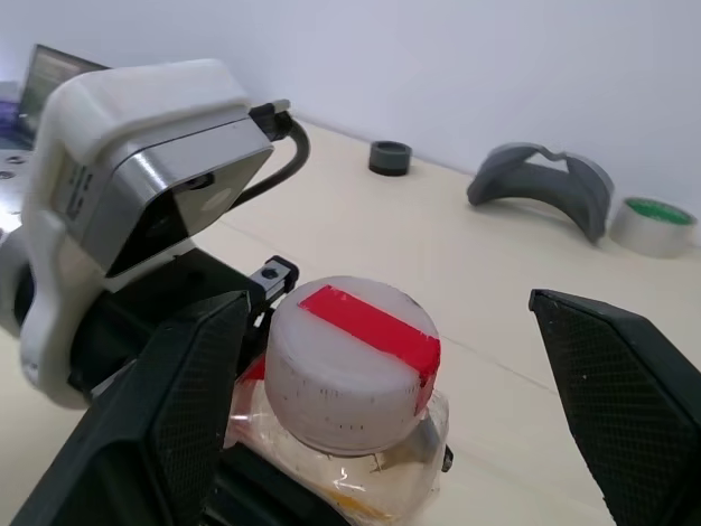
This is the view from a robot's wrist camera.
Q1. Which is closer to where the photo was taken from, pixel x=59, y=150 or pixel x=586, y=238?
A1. pixel x=59, y=150

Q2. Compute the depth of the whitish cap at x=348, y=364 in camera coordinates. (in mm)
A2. 89

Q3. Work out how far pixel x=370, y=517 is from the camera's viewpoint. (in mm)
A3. 105

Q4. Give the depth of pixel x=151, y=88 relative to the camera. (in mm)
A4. 91

